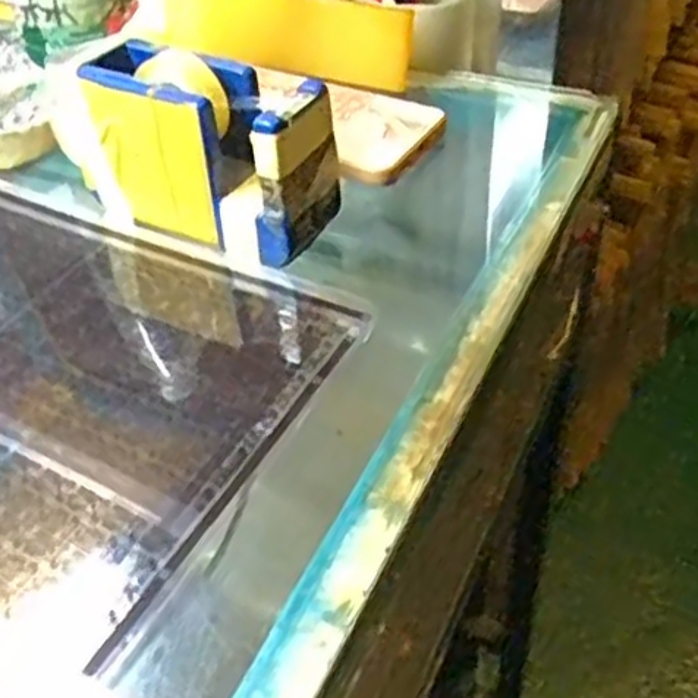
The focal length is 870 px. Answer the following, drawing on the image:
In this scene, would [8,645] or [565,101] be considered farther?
[565,101]

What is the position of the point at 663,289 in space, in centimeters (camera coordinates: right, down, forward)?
(40.5, -7.7, 113.4)

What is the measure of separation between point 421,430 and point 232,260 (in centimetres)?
13.9

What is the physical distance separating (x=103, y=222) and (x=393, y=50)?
214 mm

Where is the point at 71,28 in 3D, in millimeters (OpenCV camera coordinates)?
(-143, -165, 432)

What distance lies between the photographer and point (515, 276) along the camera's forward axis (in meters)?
0.405

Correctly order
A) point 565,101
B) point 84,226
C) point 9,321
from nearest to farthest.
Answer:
point 9,321 < point 84,226 < point 565,101

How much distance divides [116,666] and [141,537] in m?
0.047

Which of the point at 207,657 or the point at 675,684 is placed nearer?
the point at 207,657

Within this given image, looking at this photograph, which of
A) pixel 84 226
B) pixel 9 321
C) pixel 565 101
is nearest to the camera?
pixel 9 321

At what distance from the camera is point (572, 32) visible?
739 mm

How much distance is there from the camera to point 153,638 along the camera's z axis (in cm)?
28.0

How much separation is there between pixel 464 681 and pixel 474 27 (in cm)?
76.9

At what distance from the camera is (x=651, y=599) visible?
1.126 meters

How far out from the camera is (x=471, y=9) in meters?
0.580

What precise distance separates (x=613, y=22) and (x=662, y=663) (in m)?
0.766

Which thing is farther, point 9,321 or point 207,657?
point 9,321

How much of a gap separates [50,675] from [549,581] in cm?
94.8

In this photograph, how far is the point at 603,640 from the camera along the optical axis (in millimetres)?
1097

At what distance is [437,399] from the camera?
1.162 feet

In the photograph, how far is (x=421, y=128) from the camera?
0.488m

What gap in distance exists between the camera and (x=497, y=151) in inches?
23.24

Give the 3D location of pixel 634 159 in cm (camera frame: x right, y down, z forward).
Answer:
(30.6, -20.5, 93.7)
